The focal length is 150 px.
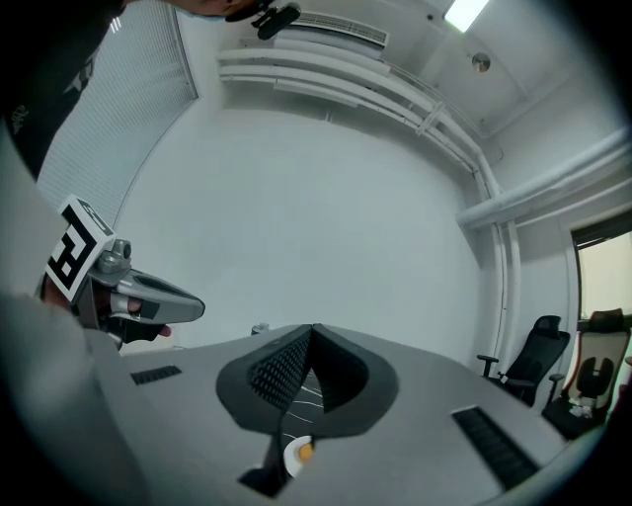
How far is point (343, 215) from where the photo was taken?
102.3 centimetres

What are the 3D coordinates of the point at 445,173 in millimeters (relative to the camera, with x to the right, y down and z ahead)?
(1689, -1011, 1440)

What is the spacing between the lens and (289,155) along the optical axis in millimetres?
1046

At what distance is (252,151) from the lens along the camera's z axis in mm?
994

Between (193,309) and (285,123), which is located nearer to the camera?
(193,309)

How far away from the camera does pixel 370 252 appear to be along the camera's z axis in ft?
3.302

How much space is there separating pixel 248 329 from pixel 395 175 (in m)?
1.692

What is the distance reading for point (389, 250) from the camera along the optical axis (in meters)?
1.039

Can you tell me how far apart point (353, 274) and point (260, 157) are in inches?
43.23

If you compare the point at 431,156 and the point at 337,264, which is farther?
the point at 431,156

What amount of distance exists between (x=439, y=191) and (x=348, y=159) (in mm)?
1137

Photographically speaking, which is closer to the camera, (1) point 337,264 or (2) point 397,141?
(1) point 337,264

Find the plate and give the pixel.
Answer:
(291, 457)

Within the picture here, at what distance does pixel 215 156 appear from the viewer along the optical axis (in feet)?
3.040

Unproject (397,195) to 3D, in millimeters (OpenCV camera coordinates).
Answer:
(713, -490, 1164)

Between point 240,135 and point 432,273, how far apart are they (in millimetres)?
2014

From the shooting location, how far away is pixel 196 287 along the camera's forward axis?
746mm

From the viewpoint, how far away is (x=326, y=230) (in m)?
0.979
